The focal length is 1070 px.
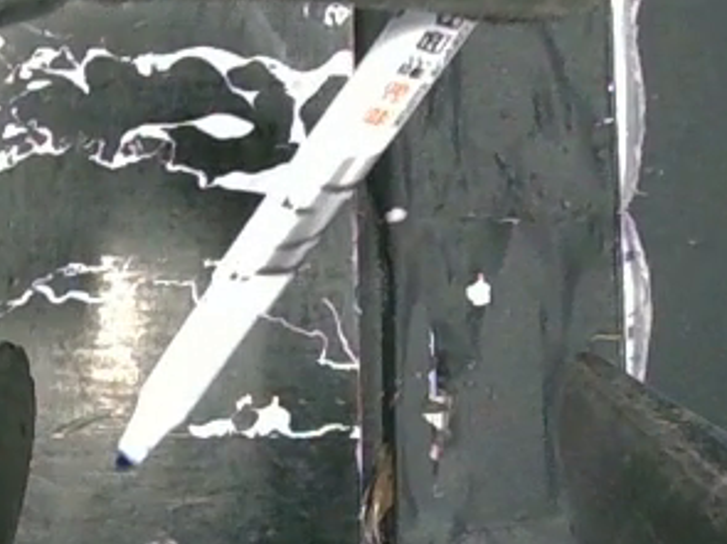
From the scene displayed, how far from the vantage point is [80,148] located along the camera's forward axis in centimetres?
28.2

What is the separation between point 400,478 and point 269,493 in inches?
1.36

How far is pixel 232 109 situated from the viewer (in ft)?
0.930

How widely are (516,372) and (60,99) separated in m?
0.142

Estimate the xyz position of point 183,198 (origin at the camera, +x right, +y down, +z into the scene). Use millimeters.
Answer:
(-48, -20, 282)

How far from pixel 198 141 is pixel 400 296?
0.223 ft

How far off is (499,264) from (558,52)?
0.196 feet

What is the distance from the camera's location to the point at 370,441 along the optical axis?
28.3cm

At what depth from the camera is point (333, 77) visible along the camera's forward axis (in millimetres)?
285

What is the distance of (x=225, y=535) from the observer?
0.917 feet

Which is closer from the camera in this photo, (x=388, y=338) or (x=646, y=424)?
(x=646, y=424)

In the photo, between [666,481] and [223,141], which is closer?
[666,481]

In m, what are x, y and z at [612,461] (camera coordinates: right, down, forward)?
(0.028, 0.022, 0.124)

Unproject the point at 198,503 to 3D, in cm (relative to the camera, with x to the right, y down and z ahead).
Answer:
(-4.3, 6.1, 28.0)

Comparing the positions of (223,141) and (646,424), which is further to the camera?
(223,141)

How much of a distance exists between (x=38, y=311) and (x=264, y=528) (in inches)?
3.26

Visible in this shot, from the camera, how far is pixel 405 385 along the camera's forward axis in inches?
11.22

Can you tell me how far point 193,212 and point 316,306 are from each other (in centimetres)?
4.1

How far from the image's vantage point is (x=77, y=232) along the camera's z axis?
281 millimetres

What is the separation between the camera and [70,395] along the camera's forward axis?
27.9cm

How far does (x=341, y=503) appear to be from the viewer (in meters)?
0.281
